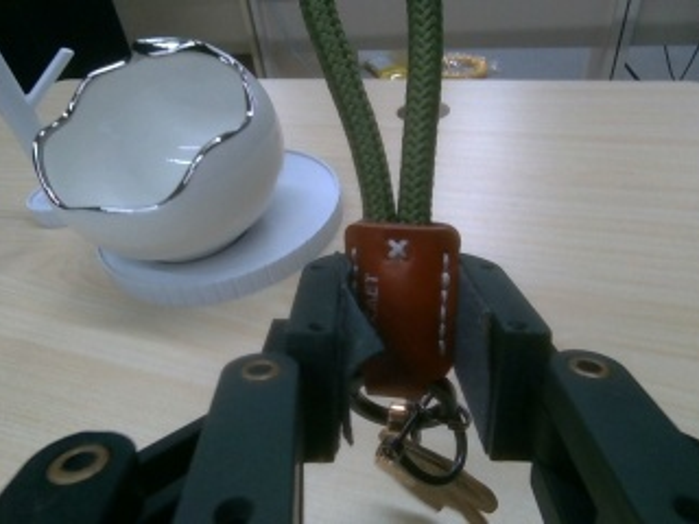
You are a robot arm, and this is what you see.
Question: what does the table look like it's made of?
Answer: light-colored wood or wood laminate

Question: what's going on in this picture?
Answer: a dark gripper is holding a keychain with a green cord and a brown tab above a light wood table, with a white wavy-rimmed bowl on a round pale base nearby.

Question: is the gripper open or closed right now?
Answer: it's closed around the brown piece of a keychain lanyard.

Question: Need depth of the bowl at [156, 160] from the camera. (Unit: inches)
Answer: 12.4 inches

